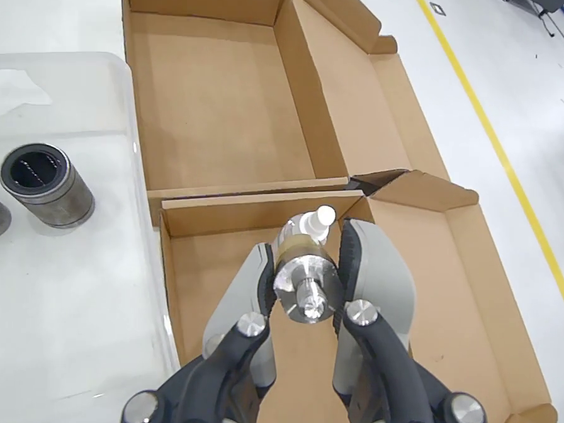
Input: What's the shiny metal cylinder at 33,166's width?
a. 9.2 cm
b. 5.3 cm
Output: b
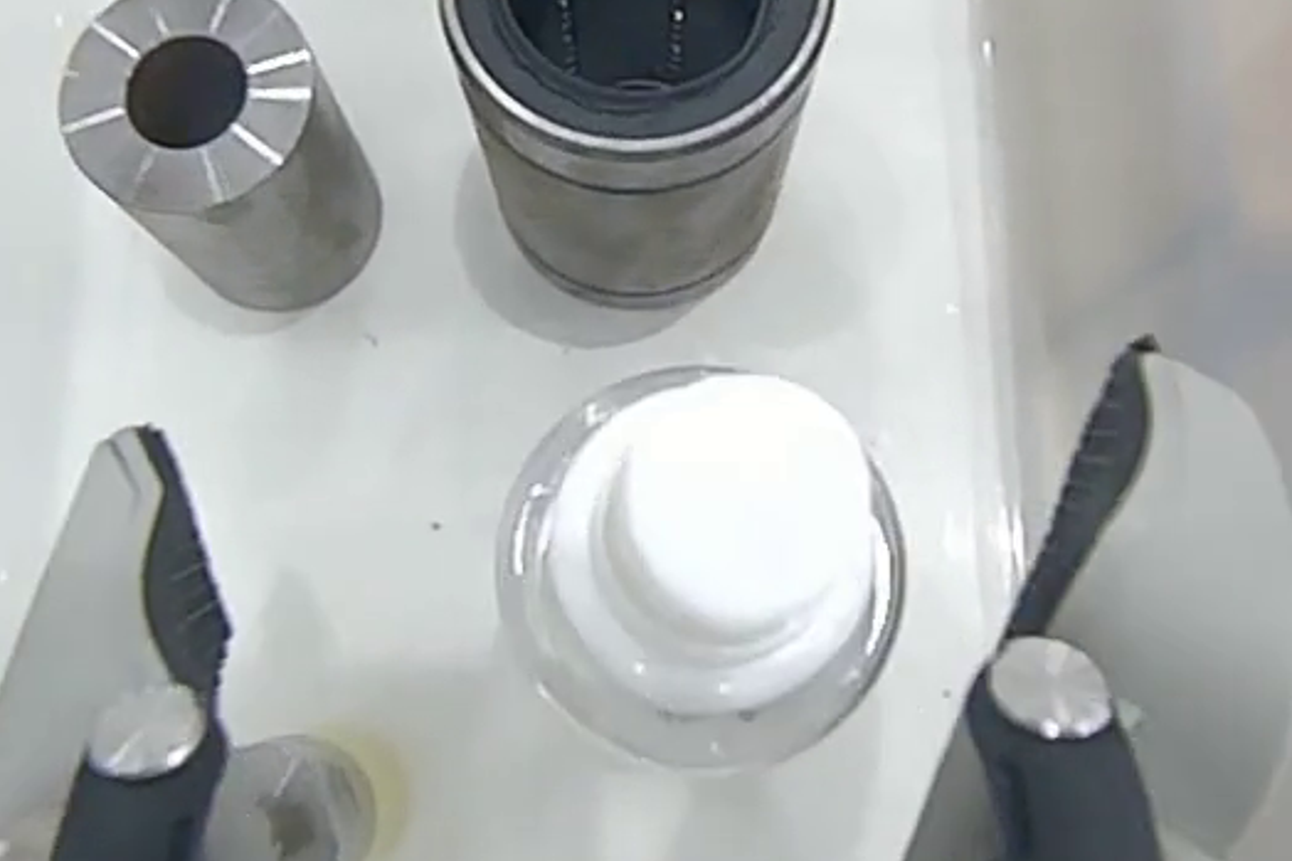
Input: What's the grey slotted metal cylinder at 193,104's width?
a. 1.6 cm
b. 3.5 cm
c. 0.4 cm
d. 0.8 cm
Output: b
